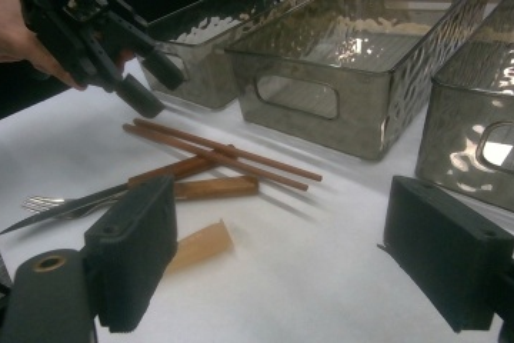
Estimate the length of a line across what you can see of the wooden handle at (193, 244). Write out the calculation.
Actual span: about 1.8 cm
Edge pixels: (188, 235), (201, 260)
Apparent span = sqrt((201 - 188)^2 + (260 - 235)^2) = 28 px
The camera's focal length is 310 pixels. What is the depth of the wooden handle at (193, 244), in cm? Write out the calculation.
Depth = focal length * actual span / apparent span = 310 * 1.8 / 28 = 19.9 cm
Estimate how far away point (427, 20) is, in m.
0.386
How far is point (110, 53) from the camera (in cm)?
29.9
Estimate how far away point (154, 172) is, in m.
0.272
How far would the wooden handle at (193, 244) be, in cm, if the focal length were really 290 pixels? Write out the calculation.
Depth = focal length * actual span / apparent span = 290 * 1.8 / 28 = 18.6 cm
